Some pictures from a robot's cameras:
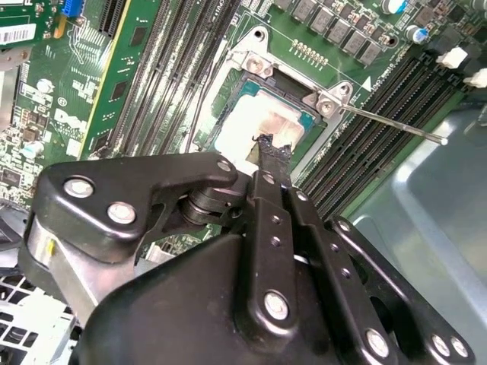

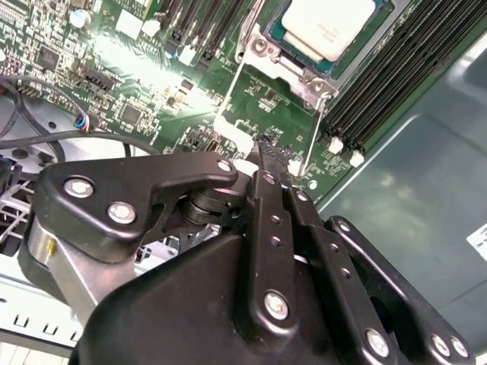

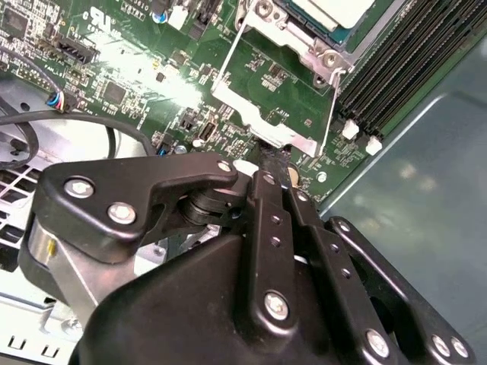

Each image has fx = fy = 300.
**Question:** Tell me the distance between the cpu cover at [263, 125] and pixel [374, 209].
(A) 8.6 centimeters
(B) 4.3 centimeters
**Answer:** A

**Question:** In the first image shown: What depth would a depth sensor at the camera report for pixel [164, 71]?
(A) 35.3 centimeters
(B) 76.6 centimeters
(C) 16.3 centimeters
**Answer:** C

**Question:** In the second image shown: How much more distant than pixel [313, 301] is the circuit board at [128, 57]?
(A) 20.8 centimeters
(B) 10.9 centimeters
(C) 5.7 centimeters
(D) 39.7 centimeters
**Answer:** B

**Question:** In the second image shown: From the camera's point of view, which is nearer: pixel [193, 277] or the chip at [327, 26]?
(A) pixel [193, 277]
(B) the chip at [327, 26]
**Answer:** A

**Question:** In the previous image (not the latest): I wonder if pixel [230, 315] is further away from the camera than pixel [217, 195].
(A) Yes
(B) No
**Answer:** B

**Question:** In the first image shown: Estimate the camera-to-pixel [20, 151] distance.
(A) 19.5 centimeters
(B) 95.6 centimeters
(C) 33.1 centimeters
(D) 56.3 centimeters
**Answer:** A

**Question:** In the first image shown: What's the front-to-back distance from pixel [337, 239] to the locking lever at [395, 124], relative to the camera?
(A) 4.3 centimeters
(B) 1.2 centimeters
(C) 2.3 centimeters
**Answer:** C

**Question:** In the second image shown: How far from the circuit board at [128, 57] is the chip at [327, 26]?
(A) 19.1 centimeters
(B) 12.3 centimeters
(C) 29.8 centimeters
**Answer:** B

